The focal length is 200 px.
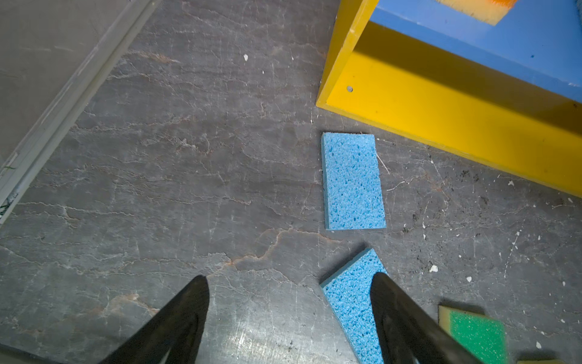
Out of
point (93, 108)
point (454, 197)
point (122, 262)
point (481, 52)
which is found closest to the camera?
point (481, 52)

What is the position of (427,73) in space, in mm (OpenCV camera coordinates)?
(226, -153, 333)

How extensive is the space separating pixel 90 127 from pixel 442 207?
0.472 meters

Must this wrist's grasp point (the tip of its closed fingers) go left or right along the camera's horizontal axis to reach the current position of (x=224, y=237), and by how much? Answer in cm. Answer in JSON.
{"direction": "left", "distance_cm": 7.6}

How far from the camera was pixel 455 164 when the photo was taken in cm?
31.1

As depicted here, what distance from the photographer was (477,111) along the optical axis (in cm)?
33.0

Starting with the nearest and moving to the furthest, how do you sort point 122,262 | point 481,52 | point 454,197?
point 481,52, point 122,262, point 454,197

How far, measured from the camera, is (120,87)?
264 millimetres

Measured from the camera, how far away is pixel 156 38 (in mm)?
290

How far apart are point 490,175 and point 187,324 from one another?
429 millimetres

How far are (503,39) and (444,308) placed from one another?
0.272 metres

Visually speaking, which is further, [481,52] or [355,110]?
[355,110]

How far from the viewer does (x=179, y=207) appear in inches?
9.41

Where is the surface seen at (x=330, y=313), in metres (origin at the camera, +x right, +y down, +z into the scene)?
(0.047, 0.151, 0.234)

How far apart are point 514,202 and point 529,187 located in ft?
0.145

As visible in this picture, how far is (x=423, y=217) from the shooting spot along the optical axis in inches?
11.02

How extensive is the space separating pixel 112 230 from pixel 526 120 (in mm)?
623

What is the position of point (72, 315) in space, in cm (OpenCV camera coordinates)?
(-21.4, 13.1, 19.9)

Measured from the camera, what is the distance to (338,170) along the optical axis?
10.44 inches

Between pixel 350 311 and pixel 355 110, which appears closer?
pixel 350 311

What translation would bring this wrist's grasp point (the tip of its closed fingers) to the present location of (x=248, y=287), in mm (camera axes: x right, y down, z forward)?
(-46, 69, 134)

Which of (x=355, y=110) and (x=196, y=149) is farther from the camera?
(x=355, y=110)

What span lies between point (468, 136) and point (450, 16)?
0.691 ft

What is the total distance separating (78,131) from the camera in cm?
24.3

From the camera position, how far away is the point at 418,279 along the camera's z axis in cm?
25.8

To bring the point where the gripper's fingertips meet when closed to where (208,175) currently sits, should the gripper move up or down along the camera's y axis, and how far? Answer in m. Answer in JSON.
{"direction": "up", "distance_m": 0.049}

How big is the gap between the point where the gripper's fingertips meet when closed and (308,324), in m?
0.173
